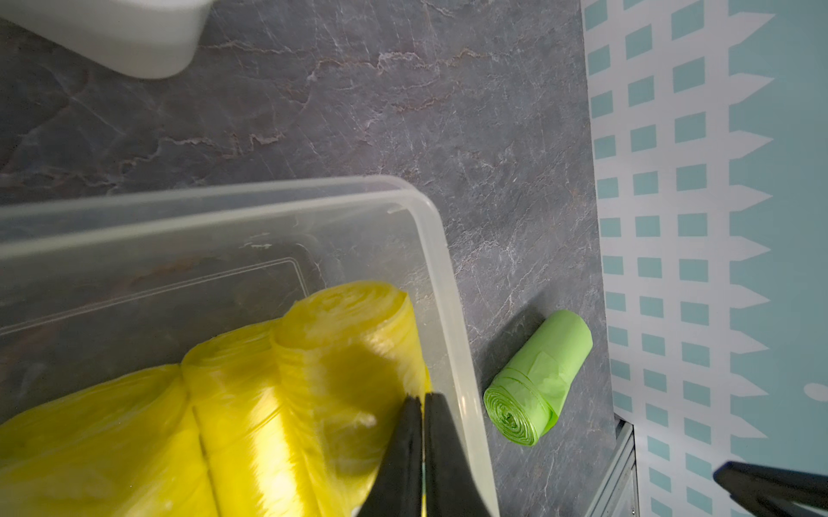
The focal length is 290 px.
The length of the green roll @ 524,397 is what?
13.1 cm

